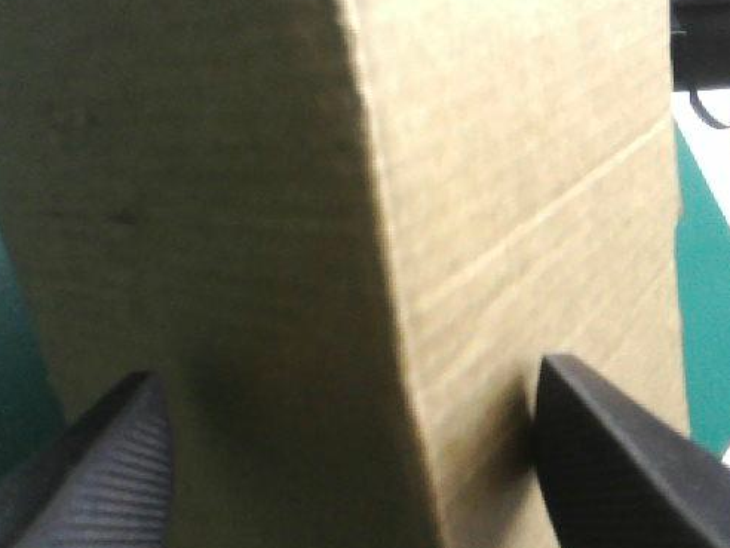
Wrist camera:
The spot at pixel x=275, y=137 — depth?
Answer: 95 millimeters
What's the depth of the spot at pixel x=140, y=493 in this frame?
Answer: 104 millimeters
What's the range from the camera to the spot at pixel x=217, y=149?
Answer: 103 millimeters
